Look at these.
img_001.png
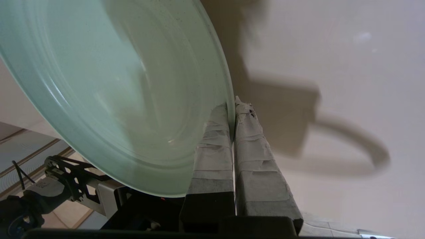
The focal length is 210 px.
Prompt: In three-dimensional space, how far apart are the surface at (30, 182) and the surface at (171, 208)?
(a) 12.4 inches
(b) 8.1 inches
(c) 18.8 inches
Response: (c) 18.8 inches

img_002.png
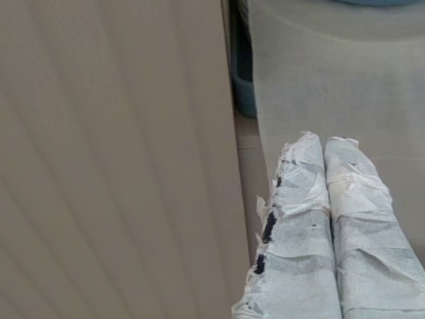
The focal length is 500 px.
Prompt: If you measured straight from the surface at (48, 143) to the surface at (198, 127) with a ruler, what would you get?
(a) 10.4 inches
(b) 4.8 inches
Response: (b) 4.8 inches

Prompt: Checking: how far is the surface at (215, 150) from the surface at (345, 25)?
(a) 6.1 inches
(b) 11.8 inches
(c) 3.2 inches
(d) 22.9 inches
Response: (a) 6.1 inches

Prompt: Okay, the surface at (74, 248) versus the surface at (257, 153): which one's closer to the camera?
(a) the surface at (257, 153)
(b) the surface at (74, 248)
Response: (a) the surface at (257, 153)

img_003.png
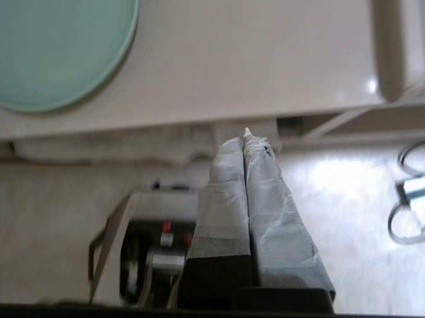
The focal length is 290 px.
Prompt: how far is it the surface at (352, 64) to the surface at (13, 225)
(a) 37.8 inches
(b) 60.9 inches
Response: (b) 60.9 inches

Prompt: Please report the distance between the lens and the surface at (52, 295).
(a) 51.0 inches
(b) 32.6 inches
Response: (a) 51.0 inches

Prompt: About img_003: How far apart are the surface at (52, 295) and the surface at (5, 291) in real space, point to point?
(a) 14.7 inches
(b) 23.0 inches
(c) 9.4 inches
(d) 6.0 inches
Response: (c) 9.4 inches

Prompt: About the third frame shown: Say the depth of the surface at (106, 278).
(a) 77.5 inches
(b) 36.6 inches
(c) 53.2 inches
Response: (b) 36.6 inches

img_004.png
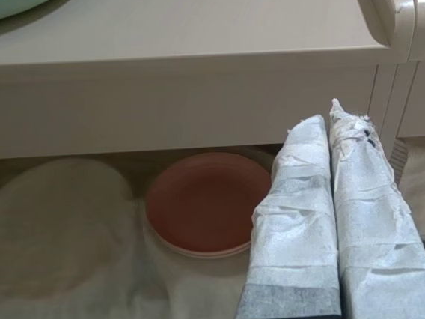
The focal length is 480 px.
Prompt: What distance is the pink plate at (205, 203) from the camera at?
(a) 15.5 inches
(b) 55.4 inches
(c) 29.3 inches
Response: (c) 29.3 inches

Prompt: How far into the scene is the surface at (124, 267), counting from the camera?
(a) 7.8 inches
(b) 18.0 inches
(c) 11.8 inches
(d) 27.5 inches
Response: (d) 27.5 inches

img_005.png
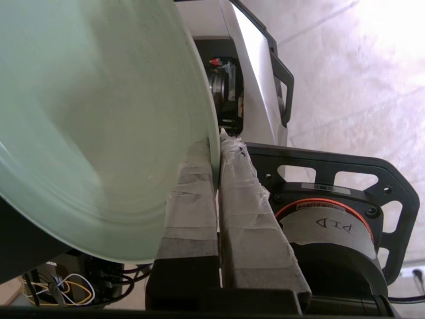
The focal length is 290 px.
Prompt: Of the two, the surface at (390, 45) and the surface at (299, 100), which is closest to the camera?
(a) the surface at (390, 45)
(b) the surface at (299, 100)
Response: (a) the surface at (390, 45)

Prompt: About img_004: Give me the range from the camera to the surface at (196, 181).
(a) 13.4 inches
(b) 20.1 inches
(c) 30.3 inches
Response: (c) 30.3 inches

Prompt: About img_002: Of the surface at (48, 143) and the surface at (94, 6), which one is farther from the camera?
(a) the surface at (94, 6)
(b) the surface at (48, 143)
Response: (b) the surface at (48, 143)

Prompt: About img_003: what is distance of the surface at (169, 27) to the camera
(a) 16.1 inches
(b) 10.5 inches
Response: (b) 10.5 inches

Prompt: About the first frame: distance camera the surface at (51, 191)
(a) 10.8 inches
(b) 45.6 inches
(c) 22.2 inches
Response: (c) 22.2 inches

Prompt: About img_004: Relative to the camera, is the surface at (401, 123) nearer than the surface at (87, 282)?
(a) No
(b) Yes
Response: (b) Yes

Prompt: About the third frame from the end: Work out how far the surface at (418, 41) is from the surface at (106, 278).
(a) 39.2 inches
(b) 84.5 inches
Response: (a) 39.2 inches

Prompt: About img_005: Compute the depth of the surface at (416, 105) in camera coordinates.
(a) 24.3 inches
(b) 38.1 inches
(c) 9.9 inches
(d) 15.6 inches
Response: (b) 38.1 inches

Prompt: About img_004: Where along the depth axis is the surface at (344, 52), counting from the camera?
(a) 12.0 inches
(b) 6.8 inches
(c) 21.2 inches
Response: (a) 12.0 inches

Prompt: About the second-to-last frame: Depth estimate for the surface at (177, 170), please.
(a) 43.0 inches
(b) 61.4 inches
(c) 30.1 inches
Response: (c) 30.1 inches

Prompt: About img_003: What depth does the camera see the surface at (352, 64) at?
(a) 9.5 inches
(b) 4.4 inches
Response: (a) 9.5 inches

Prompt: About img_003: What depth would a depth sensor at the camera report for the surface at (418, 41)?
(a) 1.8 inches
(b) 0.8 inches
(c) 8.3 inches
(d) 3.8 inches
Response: (c) 8.3 inches

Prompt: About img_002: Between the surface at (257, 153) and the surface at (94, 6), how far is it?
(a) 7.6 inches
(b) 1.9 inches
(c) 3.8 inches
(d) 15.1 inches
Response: (a) 7.6 inches

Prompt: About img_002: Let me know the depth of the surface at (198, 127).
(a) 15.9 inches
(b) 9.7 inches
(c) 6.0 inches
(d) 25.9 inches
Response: (a) 15.9 inches

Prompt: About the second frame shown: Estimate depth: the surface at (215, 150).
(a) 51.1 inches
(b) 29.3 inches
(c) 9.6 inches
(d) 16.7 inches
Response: (d) 16.7 inches

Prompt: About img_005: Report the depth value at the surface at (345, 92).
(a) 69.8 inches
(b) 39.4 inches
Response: (b) 39.4 inches

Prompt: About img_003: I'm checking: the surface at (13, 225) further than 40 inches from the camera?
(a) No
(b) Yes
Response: (b) Yes

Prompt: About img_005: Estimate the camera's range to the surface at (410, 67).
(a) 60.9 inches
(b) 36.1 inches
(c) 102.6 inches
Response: (b) 36.1 inches

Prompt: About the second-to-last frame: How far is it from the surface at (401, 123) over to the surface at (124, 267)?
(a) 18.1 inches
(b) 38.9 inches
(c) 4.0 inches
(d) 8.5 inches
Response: (a) 18.1 inches

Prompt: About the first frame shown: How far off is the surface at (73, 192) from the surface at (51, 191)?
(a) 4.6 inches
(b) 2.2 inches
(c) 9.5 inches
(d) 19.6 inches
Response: (b) 2.2 inches

